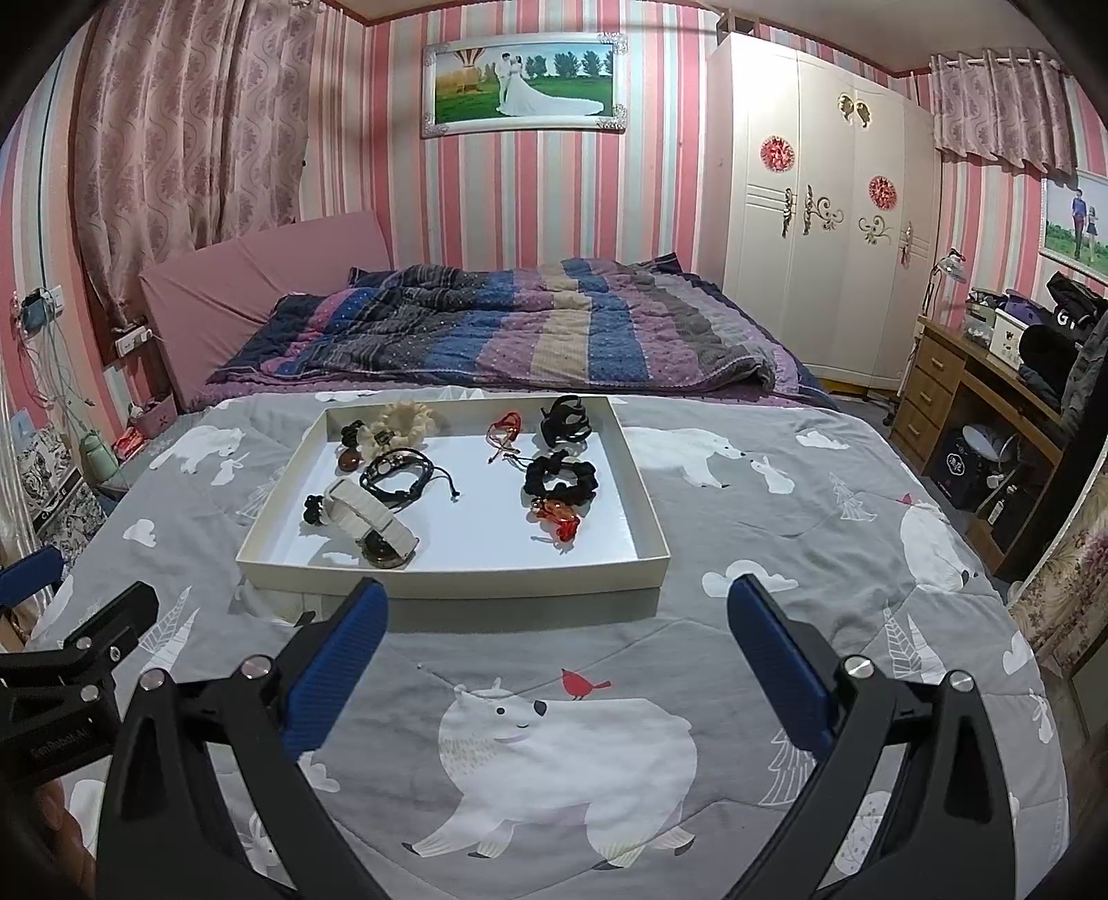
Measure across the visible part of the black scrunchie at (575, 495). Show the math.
Actual span ~ 6.7 cm
Edges: (526, 469), (598, 485)
Span in the image = sqrt((598 - 526)**2 + (485 - 469)**2) = 74 px
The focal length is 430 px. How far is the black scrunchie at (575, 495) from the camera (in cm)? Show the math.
Depth = focal length * actual span / span in the image = 430 * 6.7 / 74 = 38.9 cm
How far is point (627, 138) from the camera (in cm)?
217.9
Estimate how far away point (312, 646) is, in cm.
7.4
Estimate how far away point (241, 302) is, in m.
1.379
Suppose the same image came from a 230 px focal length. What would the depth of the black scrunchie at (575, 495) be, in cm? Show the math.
Depth = focal length * actual span / span in the image = 230 * 6.7 / 74 = 20.8 cm
